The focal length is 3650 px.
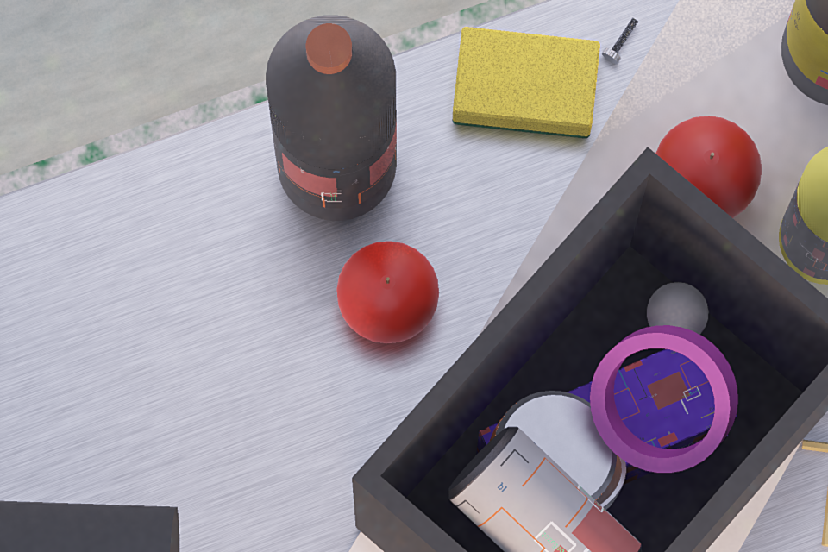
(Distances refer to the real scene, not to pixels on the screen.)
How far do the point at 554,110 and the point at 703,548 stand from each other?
0.345m

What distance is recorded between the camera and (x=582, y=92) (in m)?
2.656

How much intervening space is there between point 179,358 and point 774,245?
17.36 inches

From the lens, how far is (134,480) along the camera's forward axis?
8.619 feet

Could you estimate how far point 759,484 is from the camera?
2547mm

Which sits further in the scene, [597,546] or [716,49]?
[716,49]

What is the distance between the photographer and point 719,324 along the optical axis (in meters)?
2.648

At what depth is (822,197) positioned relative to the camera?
2.500 m

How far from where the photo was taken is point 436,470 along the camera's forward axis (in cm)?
262.4

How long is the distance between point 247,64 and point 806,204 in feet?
3.438

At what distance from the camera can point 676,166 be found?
2.608m

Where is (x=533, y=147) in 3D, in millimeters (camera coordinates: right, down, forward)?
(88, -94, 2682)

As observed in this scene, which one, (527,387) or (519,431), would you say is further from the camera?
(527,387)

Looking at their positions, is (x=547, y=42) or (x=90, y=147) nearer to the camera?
(x=547, y=42)

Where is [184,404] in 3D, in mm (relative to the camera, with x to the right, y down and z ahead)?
(-166, 93, 2639)

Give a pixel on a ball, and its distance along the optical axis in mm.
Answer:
(678, 307), 2521 mm

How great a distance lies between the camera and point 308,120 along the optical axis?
7.974 ft

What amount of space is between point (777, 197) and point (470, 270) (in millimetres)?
232

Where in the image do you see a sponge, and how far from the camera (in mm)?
[525, 82], 2657 mm
